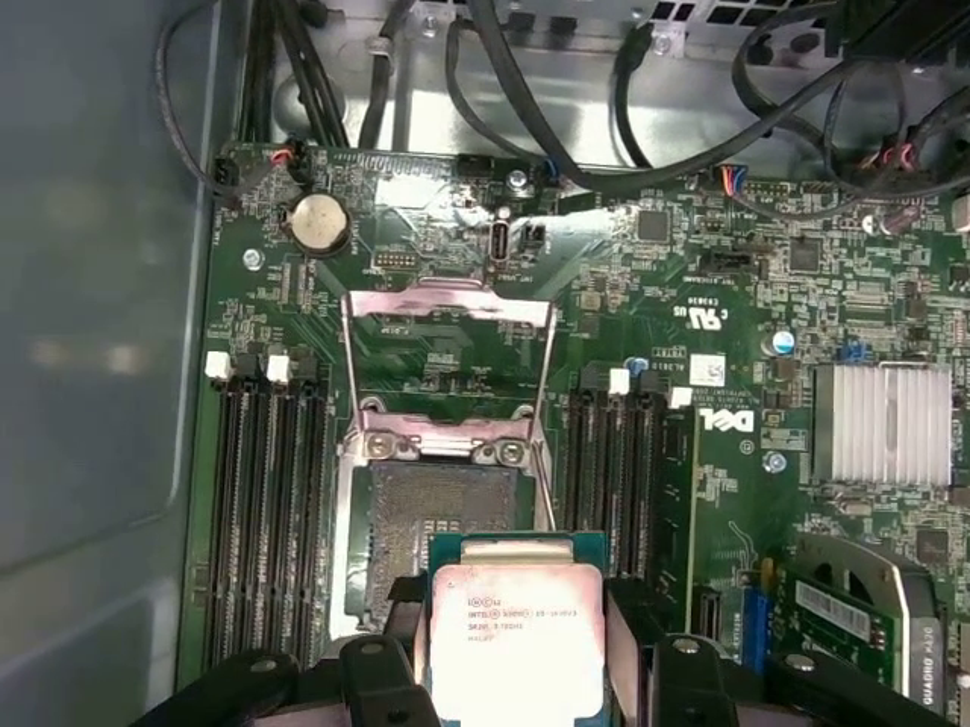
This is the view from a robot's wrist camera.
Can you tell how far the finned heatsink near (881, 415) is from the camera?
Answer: In camera coordinates, the finned heatsink near (881, 415) has a depth of 21 centimetres.
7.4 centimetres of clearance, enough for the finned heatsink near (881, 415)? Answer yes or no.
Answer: yes
